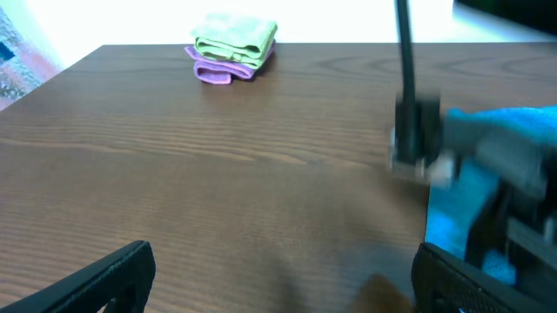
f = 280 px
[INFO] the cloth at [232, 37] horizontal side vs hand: left
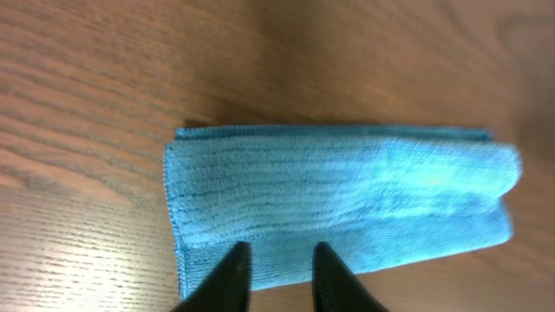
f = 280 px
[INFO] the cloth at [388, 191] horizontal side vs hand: right
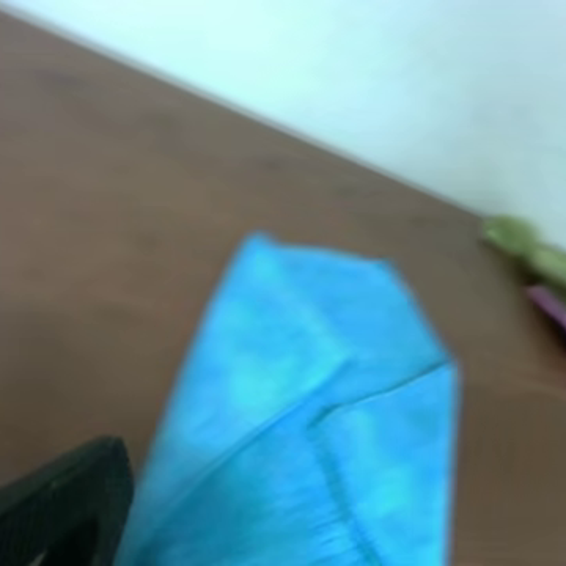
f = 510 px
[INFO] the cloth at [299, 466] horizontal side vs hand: left
